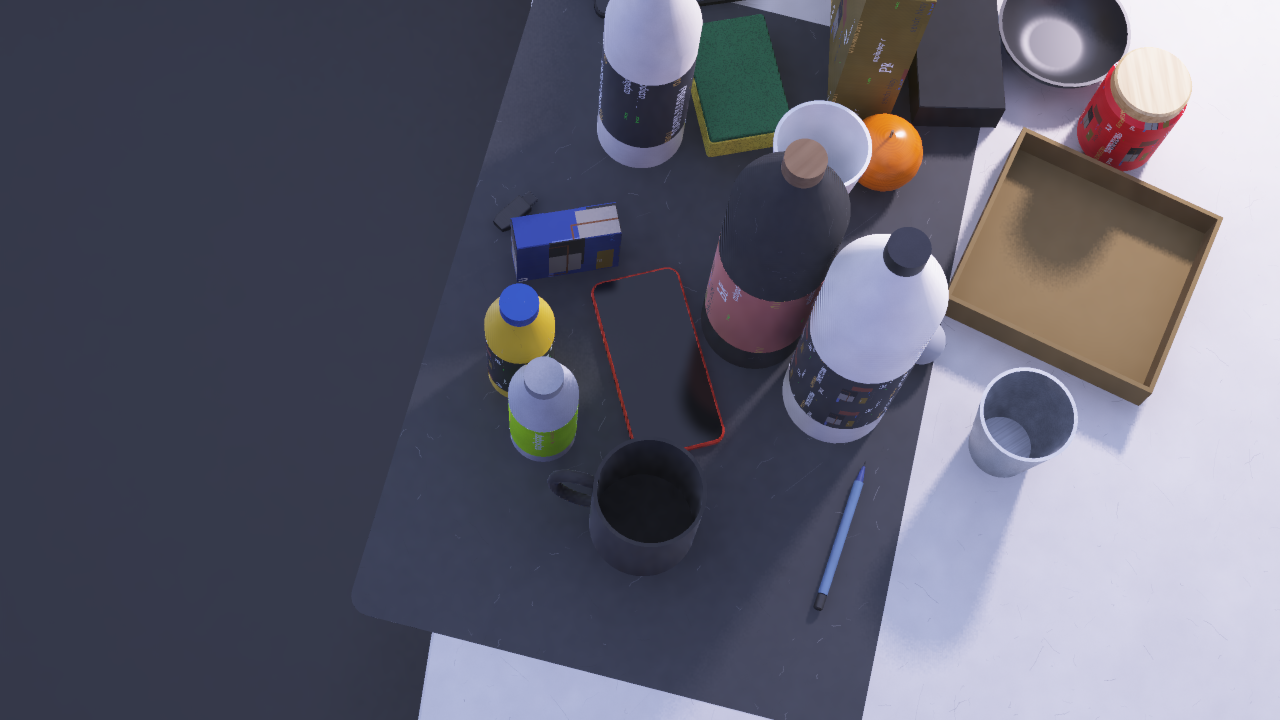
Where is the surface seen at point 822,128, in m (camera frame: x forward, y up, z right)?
(1.457, 0.193, 0.152)

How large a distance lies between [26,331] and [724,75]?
41.69 inches

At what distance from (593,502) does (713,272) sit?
0.205 metres

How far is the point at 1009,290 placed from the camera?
1497 millimetres

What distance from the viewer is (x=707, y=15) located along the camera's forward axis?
5.162 ft

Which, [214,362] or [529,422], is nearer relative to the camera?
[529,422]

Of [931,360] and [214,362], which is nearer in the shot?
[931,360]

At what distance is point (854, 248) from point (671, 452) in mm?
228

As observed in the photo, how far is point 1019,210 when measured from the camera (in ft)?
4.997

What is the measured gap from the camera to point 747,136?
1500 mm

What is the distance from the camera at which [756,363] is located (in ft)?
4.760

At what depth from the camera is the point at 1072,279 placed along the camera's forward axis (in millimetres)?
1504

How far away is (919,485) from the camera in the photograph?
1.439m

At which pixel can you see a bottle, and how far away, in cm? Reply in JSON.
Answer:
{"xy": [517, 333], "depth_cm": 132.4}

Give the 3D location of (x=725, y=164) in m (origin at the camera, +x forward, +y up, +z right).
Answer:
(1.525, 0.171, 0.075)

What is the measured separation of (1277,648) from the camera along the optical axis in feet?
4.626

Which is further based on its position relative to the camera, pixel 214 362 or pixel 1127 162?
pixel 214 362

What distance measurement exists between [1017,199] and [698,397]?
0.339m
